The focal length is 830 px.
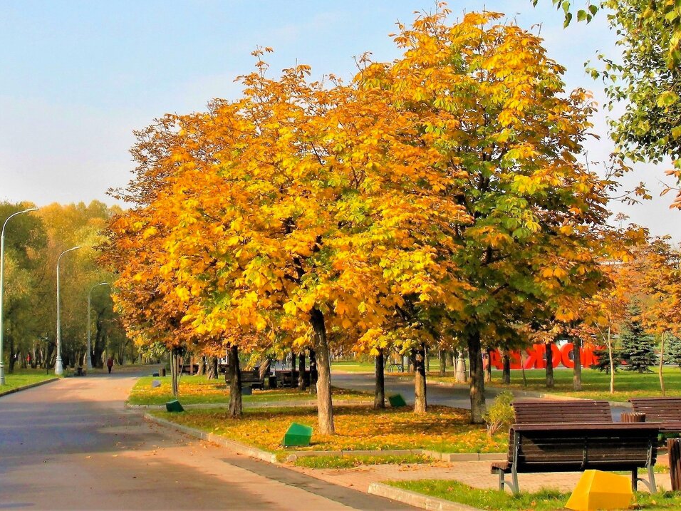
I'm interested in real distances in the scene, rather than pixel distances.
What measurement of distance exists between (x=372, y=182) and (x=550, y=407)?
6.62m

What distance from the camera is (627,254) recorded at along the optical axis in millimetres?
18446

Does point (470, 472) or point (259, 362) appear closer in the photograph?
point (470, 472)

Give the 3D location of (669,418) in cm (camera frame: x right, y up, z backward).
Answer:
(531, -264, -1329)

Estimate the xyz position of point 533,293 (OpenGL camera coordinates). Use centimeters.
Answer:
(436, -87, -1869)

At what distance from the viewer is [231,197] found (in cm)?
1738

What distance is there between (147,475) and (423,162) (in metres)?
8.55

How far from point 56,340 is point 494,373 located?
3686 centimetres

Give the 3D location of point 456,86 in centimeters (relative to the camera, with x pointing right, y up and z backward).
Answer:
(271, 392, -1926)

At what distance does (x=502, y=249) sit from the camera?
18698 millimetres

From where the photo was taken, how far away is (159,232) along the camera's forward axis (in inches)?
967

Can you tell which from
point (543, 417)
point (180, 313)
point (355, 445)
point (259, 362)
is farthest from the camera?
point (259, 362)

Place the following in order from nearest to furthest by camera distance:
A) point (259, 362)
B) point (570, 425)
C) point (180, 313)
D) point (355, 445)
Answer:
point (570, 425), point (355, 445), point (180, 313), point (259, 362)

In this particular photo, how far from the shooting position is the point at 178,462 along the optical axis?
1520cm

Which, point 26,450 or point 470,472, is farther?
point 26,450

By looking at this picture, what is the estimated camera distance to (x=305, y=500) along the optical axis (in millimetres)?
10850

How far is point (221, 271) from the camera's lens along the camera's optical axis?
17.5 m

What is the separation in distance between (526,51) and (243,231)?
300 inches

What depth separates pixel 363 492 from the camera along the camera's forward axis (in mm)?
11574

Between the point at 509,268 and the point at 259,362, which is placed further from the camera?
the point at 259,362

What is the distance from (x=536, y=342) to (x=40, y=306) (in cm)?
4706

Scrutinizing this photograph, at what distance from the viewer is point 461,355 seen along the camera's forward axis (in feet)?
160

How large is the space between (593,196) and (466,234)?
3.16m
